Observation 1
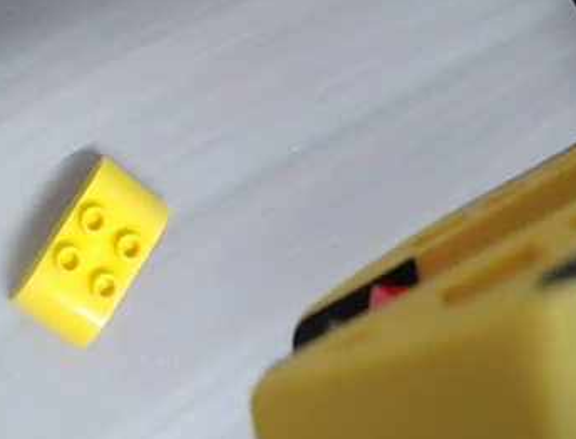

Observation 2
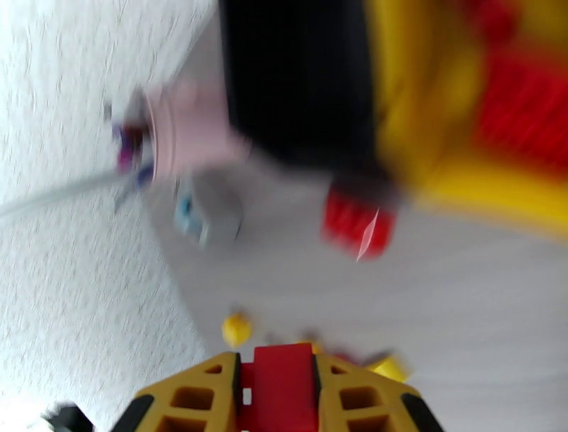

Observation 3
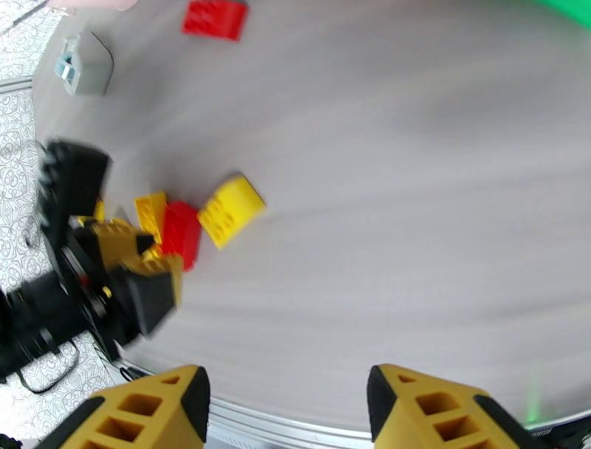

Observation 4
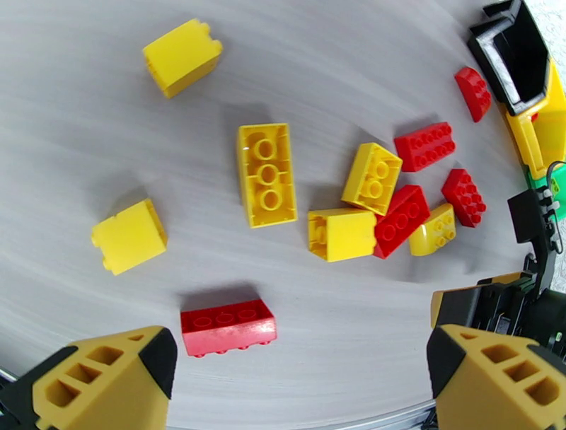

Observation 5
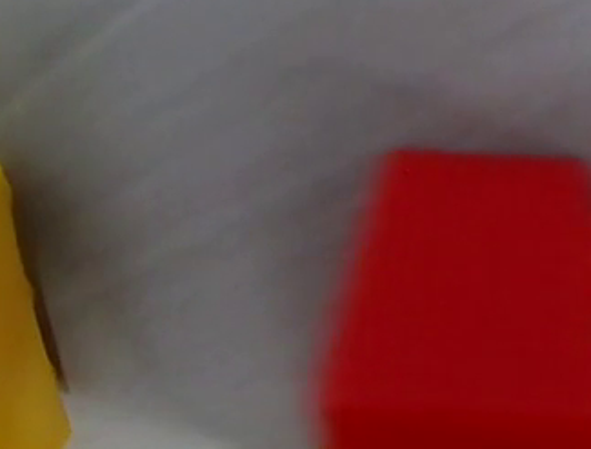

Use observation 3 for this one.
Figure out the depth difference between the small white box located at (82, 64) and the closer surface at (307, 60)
About 6.2 cm further away.
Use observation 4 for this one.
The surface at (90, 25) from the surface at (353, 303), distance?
About 31.7 cm apart.
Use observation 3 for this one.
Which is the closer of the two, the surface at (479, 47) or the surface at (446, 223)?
The surface at (479, 47), by the look of it.
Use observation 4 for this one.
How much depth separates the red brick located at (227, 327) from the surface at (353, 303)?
Close to 7.4 cm.
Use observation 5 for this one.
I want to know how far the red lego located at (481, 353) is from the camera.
4.6 cm from the camera.
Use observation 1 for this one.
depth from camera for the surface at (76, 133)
Roughly 25.1 cm from the viewpoint.
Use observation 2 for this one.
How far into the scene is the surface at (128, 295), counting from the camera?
I'd estimate 70.2 cm.
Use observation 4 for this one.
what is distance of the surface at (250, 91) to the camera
I'd say 19.8 cm.
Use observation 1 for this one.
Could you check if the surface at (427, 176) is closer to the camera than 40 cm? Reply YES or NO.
YES
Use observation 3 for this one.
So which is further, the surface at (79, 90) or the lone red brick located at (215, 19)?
The farther one is the surface at (79, 90).
